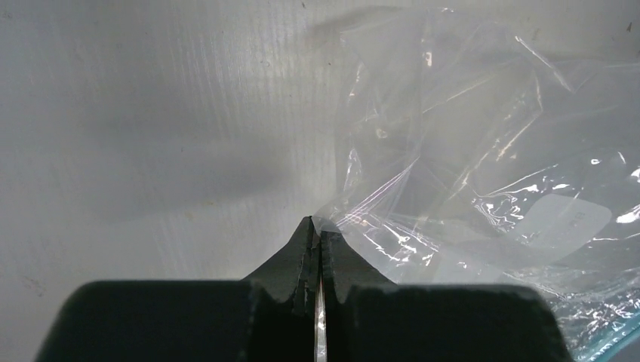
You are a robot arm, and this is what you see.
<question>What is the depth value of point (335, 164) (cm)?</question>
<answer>18.3</answer>
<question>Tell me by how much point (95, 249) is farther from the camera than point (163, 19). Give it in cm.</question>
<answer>2.7</answer>
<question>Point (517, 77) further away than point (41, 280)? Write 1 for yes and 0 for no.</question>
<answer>1</answer>
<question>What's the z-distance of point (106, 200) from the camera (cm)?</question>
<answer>15.1</answer>
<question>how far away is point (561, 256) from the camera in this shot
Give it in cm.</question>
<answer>27.8</answer>
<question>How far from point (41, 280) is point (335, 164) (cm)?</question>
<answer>15.6</answer>
